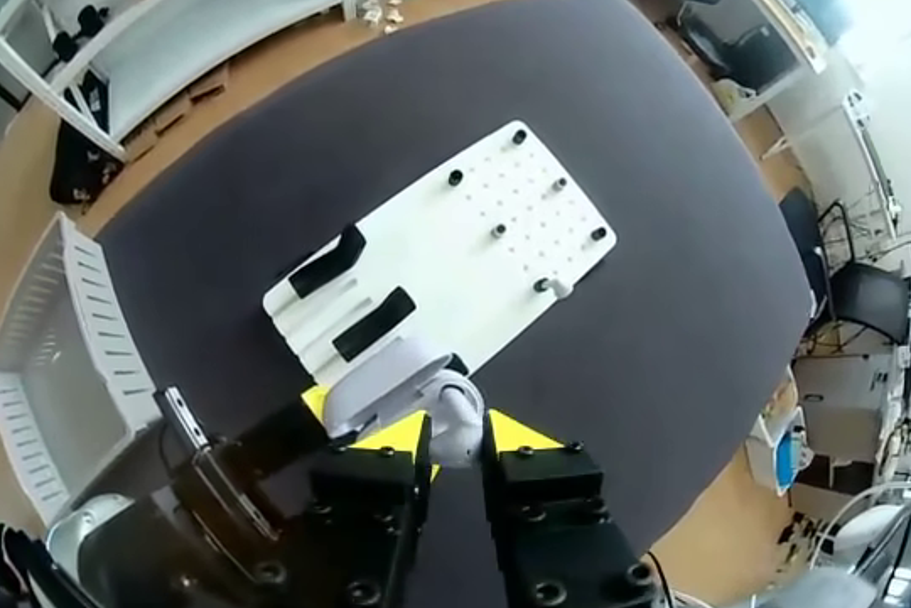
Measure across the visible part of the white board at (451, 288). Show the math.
Real size ≈ 15.8 cm
Opposite edges: (386, 202), (498, 350)
Size in pixels = √((498 - 386)² + (350 - 202)²) = 186 px
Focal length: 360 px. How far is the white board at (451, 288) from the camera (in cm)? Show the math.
Distance from the camera = focal length · real size / size in pixels = 360 · 15.8 / 186 = 30.6 cm
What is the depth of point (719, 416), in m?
0.341
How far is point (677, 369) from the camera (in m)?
0.334
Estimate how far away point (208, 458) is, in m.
0.102
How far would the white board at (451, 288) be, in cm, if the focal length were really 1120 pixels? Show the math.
Distance from the camera = focal length · real size / size in pixels = 1120 · 15.8 / 186 = 95.1 cm
